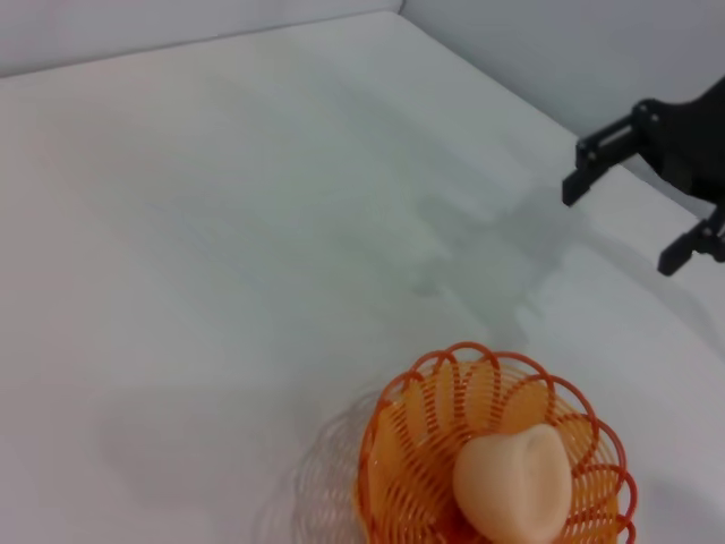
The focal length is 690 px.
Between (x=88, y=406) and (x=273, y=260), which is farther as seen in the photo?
(x=273, y=260)

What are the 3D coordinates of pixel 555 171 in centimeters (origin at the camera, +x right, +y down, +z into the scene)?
(21.0, -10.8, 72.4)

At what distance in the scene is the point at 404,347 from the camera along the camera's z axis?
0.429 m

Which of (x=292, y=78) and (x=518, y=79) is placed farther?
(x=518, y=79)

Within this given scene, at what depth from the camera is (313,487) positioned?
12.98 inches

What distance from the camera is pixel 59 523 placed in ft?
0.887

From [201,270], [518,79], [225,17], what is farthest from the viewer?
[518,79]

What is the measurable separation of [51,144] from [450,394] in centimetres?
28.3

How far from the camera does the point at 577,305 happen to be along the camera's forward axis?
547 millimetres

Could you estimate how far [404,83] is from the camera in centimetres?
73.7

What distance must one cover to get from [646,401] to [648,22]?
47.7 centimetres

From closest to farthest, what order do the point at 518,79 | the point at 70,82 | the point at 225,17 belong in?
the point at 70,82, the point at 225,17, the point at 518,79

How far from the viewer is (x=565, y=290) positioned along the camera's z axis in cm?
55.6

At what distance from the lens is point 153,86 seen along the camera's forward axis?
1.712 feet

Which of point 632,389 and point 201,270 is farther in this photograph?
point 632,389

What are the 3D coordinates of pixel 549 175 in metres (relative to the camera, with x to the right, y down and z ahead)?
(0.201, -0.103, 0.714)

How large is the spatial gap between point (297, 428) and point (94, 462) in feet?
0.324

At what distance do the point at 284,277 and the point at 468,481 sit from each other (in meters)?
0.173

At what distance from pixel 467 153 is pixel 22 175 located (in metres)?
0.408

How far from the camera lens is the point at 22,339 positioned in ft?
1.053

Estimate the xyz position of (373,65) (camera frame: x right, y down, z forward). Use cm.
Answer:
(2.0, -22.4, 73.8)

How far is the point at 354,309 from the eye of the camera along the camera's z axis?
1.425 ft

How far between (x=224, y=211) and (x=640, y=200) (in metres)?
0.508
